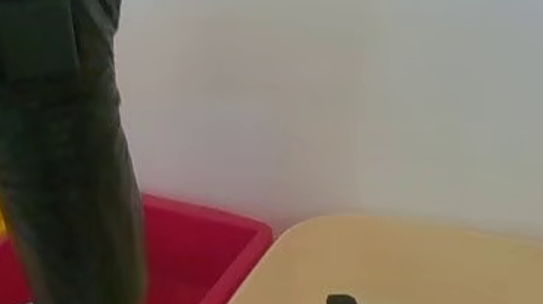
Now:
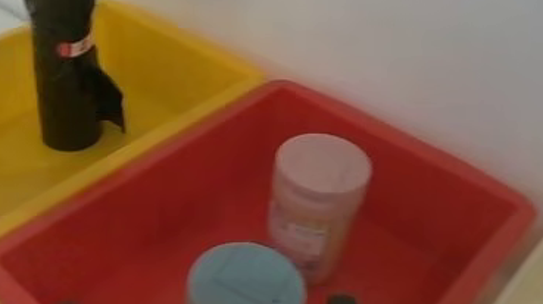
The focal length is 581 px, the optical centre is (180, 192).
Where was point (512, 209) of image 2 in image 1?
[253, 233]
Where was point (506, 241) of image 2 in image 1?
[249, 257]
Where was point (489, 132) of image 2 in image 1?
[234, 186]
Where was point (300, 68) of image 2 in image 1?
hidden
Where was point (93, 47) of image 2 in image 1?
out of view
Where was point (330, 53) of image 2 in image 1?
hidden
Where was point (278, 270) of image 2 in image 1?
out of view
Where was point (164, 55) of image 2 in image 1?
out of view
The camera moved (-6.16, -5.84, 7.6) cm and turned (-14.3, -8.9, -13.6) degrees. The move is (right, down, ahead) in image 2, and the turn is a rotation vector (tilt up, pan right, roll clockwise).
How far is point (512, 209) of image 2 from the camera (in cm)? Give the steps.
Match in image 1: (253, 233)
Lens distortion: small
Corrected for the turn = (253, 233) rotated by (14.3, 8.9, 13.6) degrees = (353, 115)
Disparity in x = 353 - 512 = -159 px
Pixels from centre = 353 - 180 = 173 px
Depth = (focal length * move right - pixels from centre * move ahead) / disparity = (581 * (-6.16) - 173 * 7.6) / (-159) = (-3578.96 - 1314.8) / (-159) = -4893.76 / (-159) = 30.8 cm
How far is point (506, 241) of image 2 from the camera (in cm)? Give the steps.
Match in image 1: (249, 257)
Lens distortion: small
Corrected for the turn = (249, 257) rotated by (14.3, 8.9, 13.6) degrees = (342, 138)
Disparity in x = 342 - 506 = -164 px
Pixels from centre = 342 - 180 = 162 px
Depth = (focal length * move right - pixels from centre * move ahead) / disparity = (581 * (-6.16) - 162 * 7.6) / (-164) = (-3578.96 - 1231.2) / (-164) = -4810.16 / (-164) = 29.3 cm
